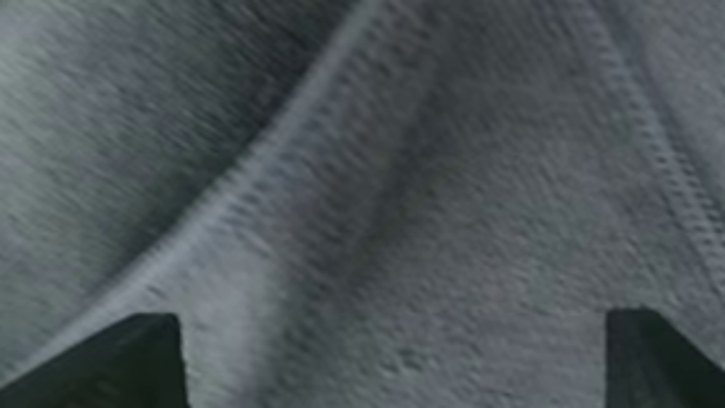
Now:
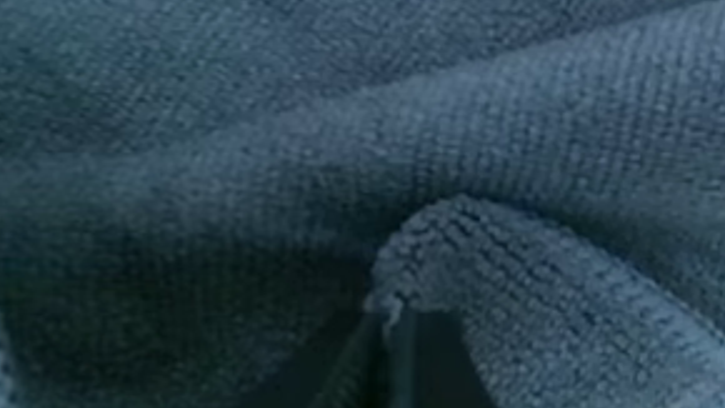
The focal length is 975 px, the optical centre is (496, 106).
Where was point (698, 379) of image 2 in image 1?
out of view
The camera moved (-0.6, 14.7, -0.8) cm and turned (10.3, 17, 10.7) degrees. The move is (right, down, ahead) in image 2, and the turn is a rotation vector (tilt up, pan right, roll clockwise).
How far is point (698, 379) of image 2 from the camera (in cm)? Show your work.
Same point in image 1: out of view, so can't triangulate
Depth ≈ 14.2 cm
